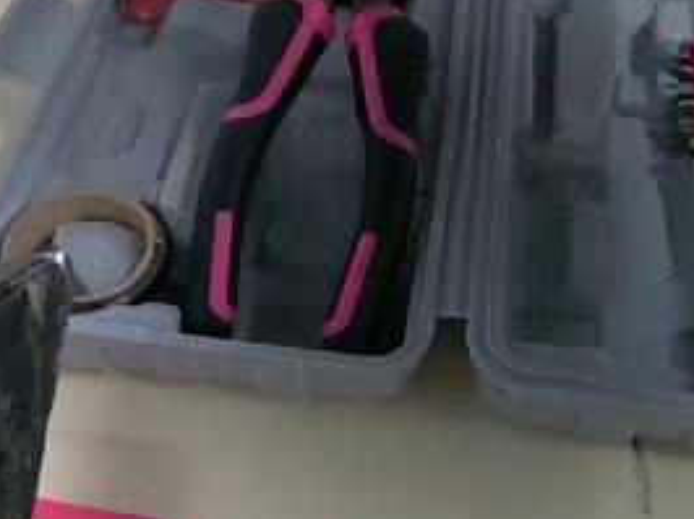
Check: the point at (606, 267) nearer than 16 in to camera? Yes.
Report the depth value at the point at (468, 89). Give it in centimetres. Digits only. 29.4
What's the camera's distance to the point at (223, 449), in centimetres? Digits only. 23.4
